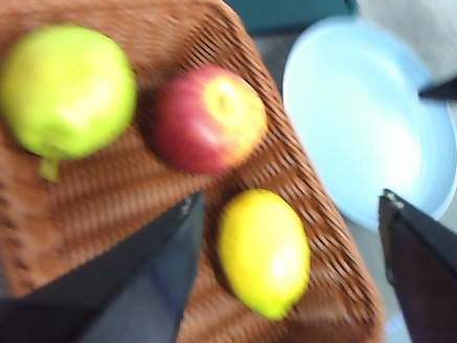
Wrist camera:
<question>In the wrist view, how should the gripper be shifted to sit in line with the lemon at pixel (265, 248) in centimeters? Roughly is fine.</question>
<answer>2 centimeters left; 11 centimeters down.</answer>
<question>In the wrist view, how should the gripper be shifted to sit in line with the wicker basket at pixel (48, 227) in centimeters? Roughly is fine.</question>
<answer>14 centimeters left; 9 centimeters down.</answer>
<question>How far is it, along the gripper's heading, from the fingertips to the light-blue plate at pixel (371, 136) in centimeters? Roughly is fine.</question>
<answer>Around 33 centimeters.</answer>
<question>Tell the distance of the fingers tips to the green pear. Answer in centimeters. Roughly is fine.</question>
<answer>Around 18 centimeters.</answer>
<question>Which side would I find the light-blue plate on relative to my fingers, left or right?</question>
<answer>Right.</answer>
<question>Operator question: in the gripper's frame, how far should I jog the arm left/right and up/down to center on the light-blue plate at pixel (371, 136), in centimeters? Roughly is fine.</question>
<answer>8 centimeters right; 12 centimeters down.</answer>
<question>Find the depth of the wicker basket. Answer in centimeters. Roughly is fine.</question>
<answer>Around 27 centimeters.</answer>
